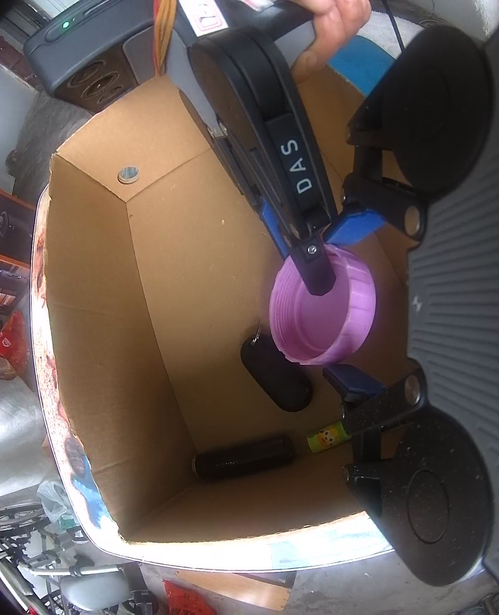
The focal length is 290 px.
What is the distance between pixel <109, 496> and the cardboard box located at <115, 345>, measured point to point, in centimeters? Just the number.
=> 11.7
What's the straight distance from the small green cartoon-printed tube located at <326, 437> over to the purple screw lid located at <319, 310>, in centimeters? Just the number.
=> 9.2
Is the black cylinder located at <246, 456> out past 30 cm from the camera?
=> no
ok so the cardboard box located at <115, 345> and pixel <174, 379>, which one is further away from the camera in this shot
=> pixel <174, 379>
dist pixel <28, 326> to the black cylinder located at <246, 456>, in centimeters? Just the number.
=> 139.3
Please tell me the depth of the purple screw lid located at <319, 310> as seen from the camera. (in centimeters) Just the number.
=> 16.2
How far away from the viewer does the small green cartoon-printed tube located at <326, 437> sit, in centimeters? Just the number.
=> 18.2
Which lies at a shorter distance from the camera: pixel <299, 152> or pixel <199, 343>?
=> pixel <299, 152>
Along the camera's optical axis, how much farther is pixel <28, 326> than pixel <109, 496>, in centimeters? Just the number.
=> 91.7
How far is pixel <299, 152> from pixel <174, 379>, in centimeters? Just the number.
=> 21.6
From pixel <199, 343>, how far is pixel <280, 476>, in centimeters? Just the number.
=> 12.8
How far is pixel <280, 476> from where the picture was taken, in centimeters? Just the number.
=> 16.9
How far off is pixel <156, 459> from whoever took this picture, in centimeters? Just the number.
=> 18.4
